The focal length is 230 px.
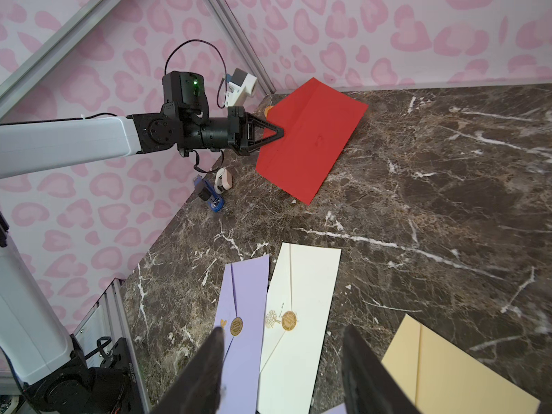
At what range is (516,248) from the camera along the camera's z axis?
0.802 ft

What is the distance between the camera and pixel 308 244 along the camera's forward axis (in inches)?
15.29

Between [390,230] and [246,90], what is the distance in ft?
1.16

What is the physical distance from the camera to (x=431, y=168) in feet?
1.12

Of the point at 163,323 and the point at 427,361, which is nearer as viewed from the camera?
the point at 427,361

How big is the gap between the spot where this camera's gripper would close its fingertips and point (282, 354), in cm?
26.7

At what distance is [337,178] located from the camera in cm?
42.6

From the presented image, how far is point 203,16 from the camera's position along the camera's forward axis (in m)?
0.63

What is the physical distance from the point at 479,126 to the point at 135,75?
0.72 metres

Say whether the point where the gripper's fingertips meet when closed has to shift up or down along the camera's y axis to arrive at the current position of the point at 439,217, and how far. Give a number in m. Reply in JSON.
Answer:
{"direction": "up", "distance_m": 0.038}

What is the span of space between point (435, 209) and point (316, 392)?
0.27m

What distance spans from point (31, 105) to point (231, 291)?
552mm

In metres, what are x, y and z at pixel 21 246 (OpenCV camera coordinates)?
(-0.591, 0.085, 0.549)

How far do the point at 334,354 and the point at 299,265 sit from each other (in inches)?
4.98

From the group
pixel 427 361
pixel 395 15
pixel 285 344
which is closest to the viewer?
pixel 427 361

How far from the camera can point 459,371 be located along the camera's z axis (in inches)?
8.67

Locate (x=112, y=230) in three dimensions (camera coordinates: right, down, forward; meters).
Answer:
(-0.452, 0.062, 0.654)

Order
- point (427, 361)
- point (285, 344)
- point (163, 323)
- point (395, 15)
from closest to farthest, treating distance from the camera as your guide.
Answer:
point (427, 361) < point (285, 344) < point (395, 15) < point (163, 323)

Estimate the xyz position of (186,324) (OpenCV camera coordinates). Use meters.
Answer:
(-0.172, 0.211, 0.449)

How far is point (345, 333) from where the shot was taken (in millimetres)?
89

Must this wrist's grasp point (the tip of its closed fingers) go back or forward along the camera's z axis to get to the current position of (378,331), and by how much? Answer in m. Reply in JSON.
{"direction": "forward", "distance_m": 0.179}

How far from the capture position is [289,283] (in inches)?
14.60

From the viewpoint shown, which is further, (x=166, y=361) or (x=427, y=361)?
(x=166, y=361)

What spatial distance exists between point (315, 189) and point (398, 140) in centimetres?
16.3

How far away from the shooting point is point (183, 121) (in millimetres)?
427

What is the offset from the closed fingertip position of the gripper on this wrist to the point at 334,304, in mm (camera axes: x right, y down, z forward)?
(78, 74, 223)

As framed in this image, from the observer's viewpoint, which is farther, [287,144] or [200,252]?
[200,252]
